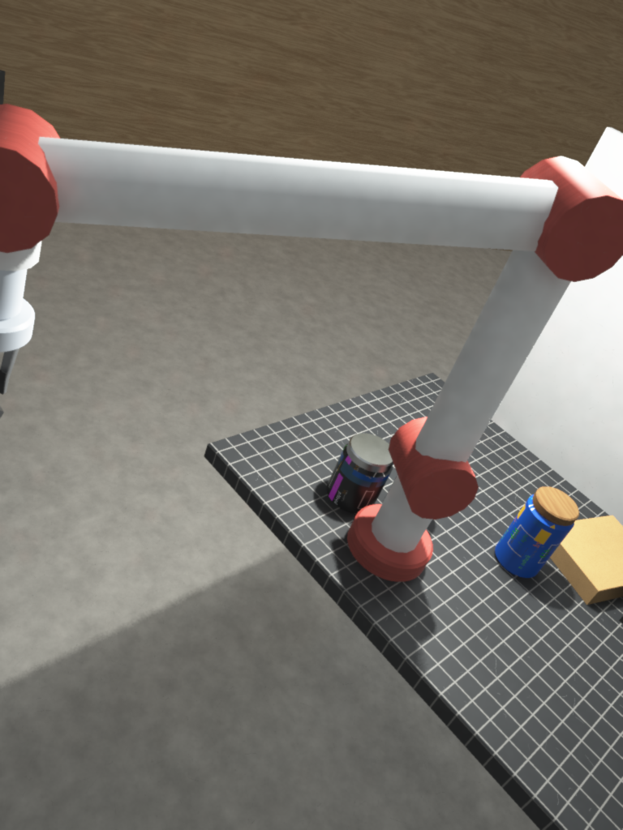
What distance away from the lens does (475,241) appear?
0.69m

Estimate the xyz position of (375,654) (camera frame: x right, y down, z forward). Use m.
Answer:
(0.183, 0.688, 2.059)

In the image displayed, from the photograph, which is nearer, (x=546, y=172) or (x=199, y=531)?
(x=546, y=172)

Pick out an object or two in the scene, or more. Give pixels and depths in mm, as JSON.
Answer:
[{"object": "jar", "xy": [536, 532], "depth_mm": 1010}]

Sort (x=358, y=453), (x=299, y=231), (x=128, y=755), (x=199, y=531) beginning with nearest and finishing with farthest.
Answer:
(x=299, y=231) → (x=358, y=453) → (x=128, y=755) → (x=199, y=531)

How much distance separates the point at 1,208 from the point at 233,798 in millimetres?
1477

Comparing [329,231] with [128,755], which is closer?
[329,231]

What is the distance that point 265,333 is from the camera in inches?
127.85

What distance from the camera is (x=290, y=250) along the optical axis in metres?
4.03

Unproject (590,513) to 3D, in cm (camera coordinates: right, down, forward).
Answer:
(48.7, 17.2, 125.2)

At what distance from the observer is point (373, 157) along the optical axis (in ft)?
13.83

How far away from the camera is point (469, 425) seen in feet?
2.76

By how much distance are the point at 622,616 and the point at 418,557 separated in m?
0.34

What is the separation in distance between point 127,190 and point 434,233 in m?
0.28

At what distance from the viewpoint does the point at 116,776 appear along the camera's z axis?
5.193 feet

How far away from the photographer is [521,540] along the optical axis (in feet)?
3.38

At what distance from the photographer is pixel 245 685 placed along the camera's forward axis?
1.85 m

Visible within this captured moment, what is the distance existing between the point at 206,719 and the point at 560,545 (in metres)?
1.06
